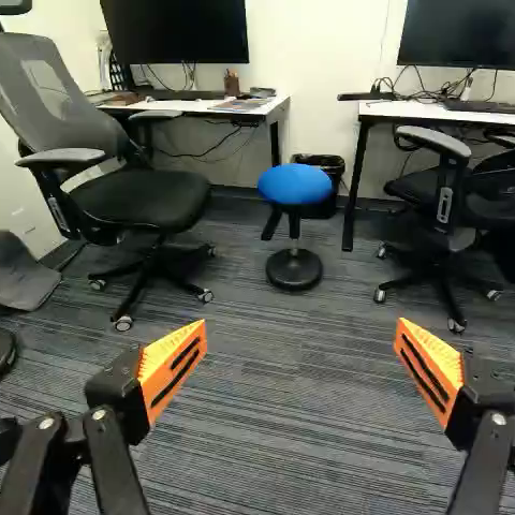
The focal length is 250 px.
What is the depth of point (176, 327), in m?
1.208
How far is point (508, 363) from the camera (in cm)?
107.1
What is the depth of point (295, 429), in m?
0.889
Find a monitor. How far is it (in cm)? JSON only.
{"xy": [502, 34], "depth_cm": 119.2}
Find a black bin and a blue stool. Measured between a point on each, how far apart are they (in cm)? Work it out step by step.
Black bin: at (333, 165), depth ≈ 180.1 cm
Blue stool: at (292, 187), depth ≈ 103.0 cm
Offset across the image ≈ 49.1 cm
Depth offset = 180.1 - 103.0 = 77.1 cm
Straight-line distance = √(offset across the image² + depth offset²) = √(49.1² + 77.1²) = 91.4 cm
